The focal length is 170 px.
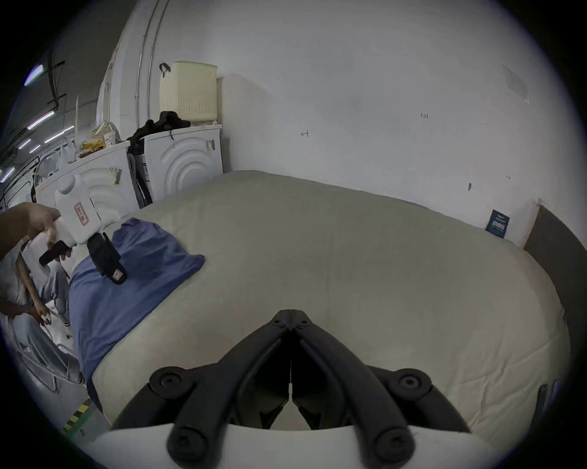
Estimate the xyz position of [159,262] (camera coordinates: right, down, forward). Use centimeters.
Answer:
(-30.6, 6.3, 31.5)

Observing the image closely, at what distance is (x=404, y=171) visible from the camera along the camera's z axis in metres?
0.742

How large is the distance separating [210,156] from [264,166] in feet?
1.263

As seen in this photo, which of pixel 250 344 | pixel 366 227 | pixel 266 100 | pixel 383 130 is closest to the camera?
pixel 250 344

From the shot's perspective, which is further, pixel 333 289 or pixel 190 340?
pixel 333 289

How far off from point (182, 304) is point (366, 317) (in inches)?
12.36

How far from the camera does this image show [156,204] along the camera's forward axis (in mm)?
626

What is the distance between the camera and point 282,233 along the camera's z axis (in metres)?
0.450

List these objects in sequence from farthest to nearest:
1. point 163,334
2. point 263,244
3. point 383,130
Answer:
point 383,130
point 263,244
point 163,334

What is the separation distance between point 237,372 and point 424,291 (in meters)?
0.373

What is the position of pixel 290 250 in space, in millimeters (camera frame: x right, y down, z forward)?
(-7, 35, 387)

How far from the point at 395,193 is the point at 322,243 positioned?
0.671 m

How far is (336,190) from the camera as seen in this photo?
0.817m

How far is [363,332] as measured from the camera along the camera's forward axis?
22.2 centimetres

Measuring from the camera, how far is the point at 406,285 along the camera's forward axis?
0.296 meters

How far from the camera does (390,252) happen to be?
388mm

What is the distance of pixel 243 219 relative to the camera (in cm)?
50.8

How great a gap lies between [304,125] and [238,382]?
1080 millimetres

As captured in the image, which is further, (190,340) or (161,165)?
(161,165)

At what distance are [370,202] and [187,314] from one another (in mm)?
744

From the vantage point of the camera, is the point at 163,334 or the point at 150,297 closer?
the point at 163,334

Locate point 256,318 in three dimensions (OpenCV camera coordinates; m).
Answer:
(-0.057, 0.129, 0.246)

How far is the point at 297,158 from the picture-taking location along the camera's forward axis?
99.9 centimetres
